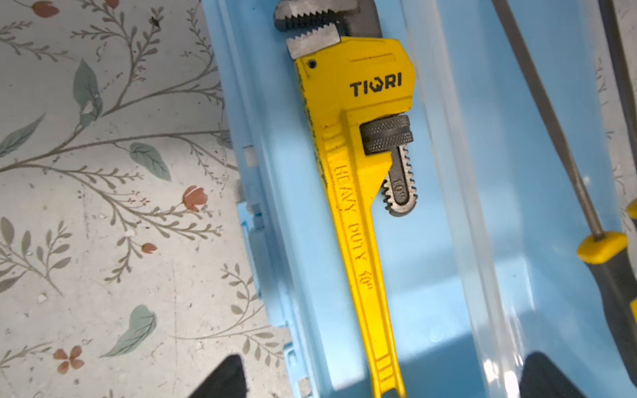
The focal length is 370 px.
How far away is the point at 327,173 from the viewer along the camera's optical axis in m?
0.187

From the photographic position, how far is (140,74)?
198 mm

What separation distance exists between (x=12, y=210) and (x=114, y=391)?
94mm

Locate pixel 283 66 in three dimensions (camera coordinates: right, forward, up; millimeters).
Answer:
(-18, 202, 68)

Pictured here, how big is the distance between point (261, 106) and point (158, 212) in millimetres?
71

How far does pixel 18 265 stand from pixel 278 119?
0.134 m

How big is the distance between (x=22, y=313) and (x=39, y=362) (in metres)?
0.023

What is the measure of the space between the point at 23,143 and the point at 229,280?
111mm

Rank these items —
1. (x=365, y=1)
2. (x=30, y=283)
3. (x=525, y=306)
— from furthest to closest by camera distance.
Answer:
(x=525, y=306)
(x=30, y=283)
(x=365, y=1)

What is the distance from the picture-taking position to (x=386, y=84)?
0.179 meters

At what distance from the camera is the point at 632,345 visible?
130 millimetres

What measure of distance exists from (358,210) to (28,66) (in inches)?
6.56

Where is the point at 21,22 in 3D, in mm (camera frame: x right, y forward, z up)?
(-135, 192, 78)

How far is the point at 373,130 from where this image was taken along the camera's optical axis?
18.1 centimetres

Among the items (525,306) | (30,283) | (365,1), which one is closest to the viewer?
(365,1)

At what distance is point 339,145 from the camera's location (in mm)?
184

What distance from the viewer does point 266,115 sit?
0.670ft

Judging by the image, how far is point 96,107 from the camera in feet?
0.650

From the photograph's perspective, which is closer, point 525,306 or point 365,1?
point 365,1

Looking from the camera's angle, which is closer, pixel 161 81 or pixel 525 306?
pixel 161 81

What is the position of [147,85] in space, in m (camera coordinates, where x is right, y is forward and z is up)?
(-0.083, 0.199, 0.054)

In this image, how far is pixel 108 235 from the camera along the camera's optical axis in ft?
0.670

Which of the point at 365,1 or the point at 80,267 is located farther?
the point at 80,267
